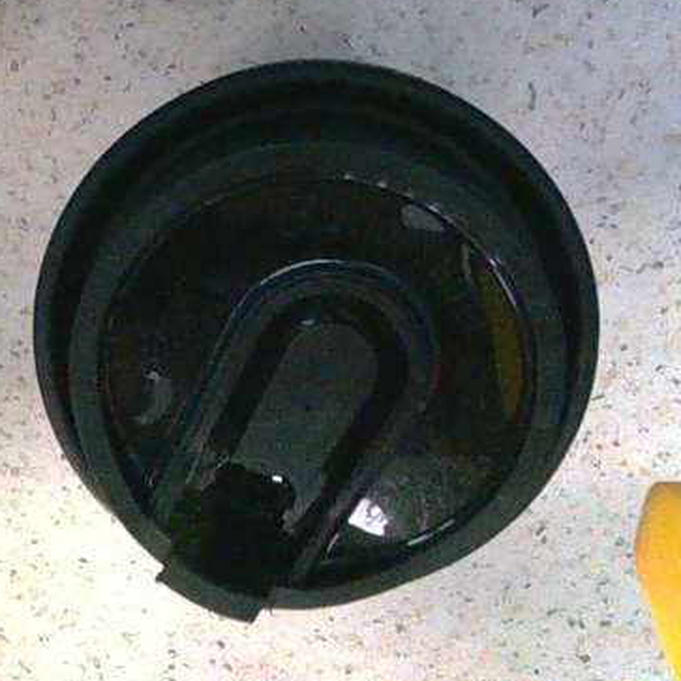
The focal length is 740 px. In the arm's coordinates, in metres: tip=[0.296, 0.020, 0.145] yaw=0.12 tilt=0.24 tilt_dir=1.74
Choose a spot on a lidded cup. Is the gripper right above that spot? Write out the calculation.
Lidded cup: pixel (312, 329)
Going straight down, the gripper lands at: (305, 461)
Gap right in the picture: about 0.002 m
Gap up in the picture: about 0.022 m
Picture right, in the arm's axes = (cos(yaw), sin(yaw)) = (cos(0.12), sin(0.12)) = (0.993, 0.120)
Picture up, in the arm's axes = (-sin(yaw), cos(yaw)) = (-0.120, 0.993)
Move = gap right * picture right + gap up * picture up = 0.002 * (0.993, 0.120) + 0.022 * (-0.120, 0.993) = (-0.001, 0.022) m
New position = tip + move = (0.296, 0.020) + (-0.001, 0.022) = (0.295, 0.042) m
Distance to move = sqrt((-0.001)^2 + 0.022^2) = 0.022 m
Lined up (within 0.02 m)? 0.022 >= 0.02, so no
